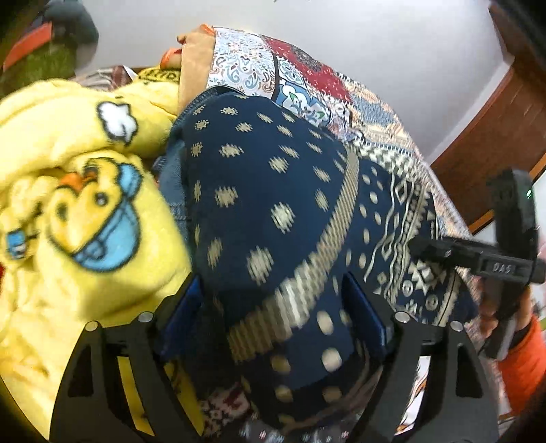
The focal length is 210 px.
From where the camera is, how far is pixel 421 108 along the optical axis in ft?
3.945

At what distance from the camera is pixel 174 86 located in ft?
0.638

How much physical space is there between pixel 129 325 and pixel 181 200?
0.323ft

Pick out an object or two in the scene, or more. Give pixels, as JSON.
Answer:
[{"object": "patchwork bedspread", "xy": [307, 78]}]

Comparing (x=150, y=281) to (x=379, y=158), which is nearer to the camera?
(x=150, y=281)

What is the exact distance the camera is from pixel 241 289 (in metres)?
0.084

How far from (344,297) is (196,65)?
0.289 metres

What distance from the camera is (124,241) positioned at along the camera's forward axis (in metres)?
0.093

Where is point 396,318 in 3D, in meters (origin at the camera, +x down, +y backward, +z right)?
(0.040, -0.067, 0.050)

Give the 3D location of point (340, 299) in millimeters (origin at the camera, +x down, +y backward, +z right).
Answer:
(39, -96, 34)

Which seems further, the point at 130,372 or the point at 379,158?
the point at 379,158

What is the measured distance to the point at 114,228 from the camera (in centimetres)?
9.0

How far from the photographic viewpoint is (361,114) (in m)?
0.413

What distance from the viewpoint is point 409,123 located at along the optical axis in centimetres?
135.4

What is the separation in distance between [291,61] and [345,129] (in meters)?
0.179

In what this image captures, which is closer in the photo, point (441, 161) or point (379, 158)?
point (379, 158)

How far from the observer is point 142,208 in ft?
0.352

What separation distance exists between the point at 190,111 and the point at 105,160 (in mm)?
115
